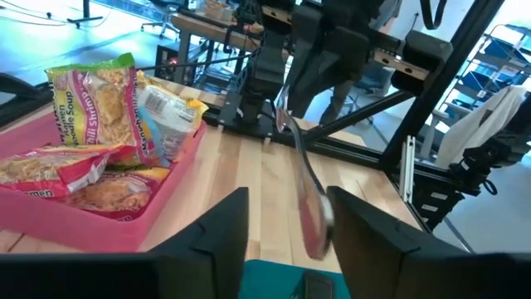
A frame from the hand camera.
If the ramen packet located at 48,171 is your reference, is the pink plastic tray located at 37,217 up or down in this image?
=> down
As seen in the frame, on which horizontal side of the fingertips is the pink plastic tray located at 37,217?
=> left
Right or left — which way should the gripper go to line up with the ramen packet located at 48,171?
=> left
